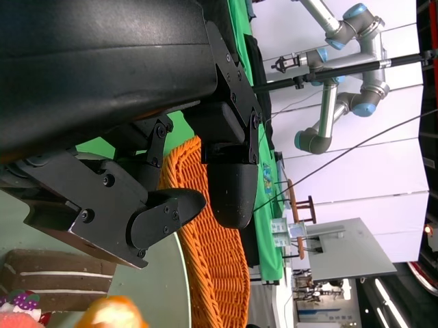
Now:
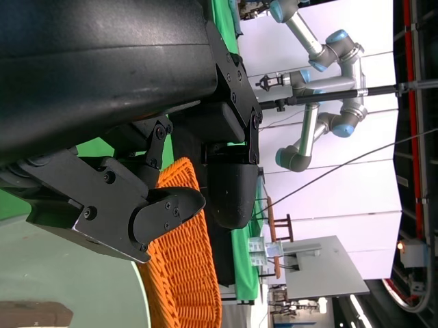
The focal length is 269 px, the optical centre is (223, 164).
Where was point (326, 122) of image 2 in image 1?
[346, 102]
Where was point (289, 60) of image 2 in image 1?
[306, 39]
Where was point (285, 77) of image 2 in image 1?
[302, 57]
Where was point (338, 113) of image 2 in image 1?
[358, 92]
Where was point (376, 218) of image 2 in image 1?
[402, 199]
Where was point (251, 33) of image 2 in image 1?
[265, 14]
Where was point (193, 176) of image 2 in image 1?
hidden
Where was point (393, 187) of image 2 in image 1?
[419, 168]
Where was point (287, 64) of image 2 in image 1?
[304, 44]
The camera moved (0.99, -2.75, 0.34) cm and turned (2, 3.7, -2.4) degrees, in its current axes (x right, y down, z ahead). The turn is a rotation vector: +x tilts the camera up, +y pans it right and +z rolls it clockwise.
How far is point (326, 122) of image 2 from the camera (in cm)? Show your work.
In image 1: (346, 102)
Lens distortion: small
With the camera's turn undone = (346, 102) rotated by (-2, -3.7, 2.4) degrees = (327, 118)
Disparity in y = 118 - 122 = -4 px, too small to triangulate
Estimated depth ≈ 163.1 cm
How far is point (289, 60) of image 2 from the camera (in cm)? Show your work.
In image 1: (306, 39)
Lens distortion: small
With the camera's turn undone = (306, 39) rotated by (-2, -3.7, 2.4) degrees = (291, 55)
Disparity in y = 55 - 60 = -5 px, too small to triangulate
Estimated depth ≈ 178.6 cm
